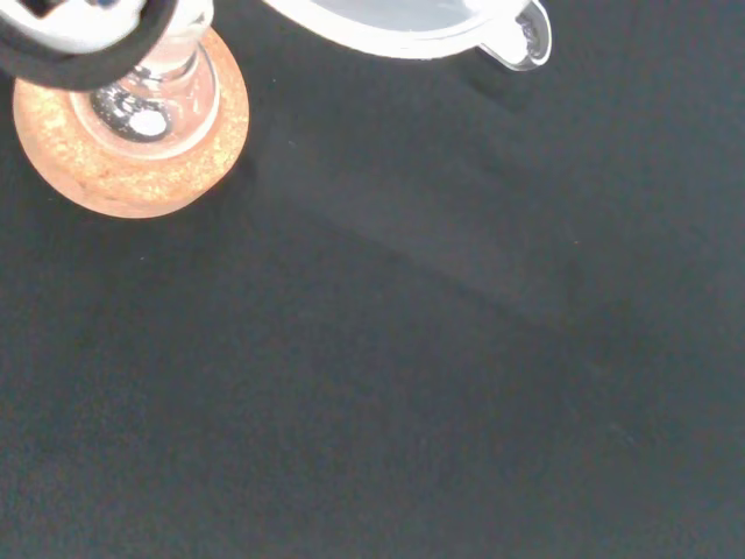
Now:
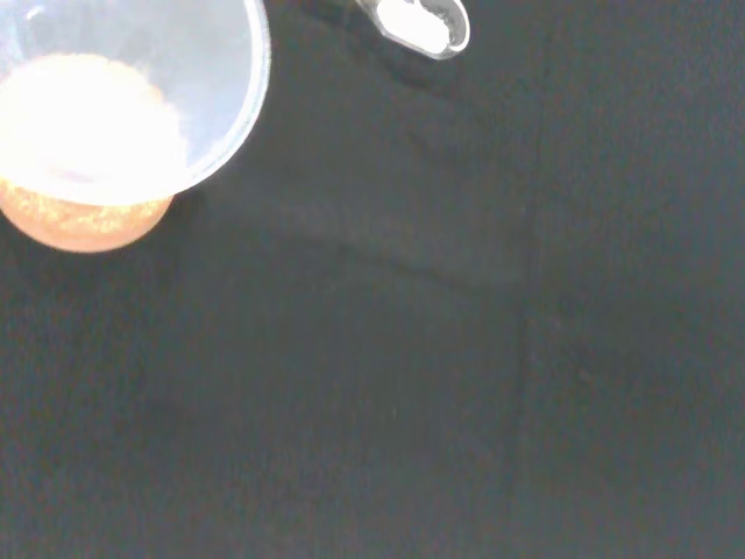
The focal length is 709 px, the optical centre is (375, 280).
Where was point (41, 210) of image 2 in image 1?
[78, 160]
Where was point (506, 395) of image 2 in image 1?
[535, 438]
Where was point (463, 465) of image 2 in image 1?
[483, 508]
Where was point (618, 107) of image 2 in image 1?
[682, 150]
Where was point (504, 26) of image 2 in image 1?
[583, 45]
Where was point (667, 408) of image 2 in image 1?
[690, 473]
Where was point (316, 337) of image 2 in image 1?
[349, 347]
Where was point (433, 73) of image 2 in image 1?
[506, 83]
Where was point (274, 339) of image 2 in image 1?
[305, 343]
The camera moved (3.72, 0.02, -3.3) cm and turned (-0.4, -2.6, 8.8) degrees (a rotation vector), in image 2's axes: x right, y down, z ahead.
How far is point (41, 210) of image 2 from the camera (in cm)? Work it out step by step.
In image 1: (78, 160)
Lens distortion: small
Without the rotation = (78, 160) rotated by (0.4, 2.6, -8.8) degrees = (100, 201)
Disparity in x = 100 - 41 = 59 px
Pixels from centre = 100 - 375 = -275 px
Depth = (focal length * move right - pixels from centre * move ahead) / disparity = (709 * 3.72 - (-275) * (-3.3)) / 59 = (2637.48 - 907.5) / 59 = 1729.98 / 59 = 29.3 cm
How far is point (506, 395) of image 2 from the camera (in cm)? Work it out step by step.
In image 1: (535, 438)
Lens distortion: small
Without the rotation = (535, 438) rotated by (0.4, 2.6, -8.8) degrees = (591, 406)
Disparity in x = 591 - 506 = 85 px
Pixels from centre = 591 - 375 = 216 px
Depth = (focal length * move right - pixels from centre * move ahead) / disparity = (709 * 3.72 - 216 * (-3.3)) / 85 = (2637.48 - (-712.8)) / 85 = 3350.28 / 85 = 39.4 cm
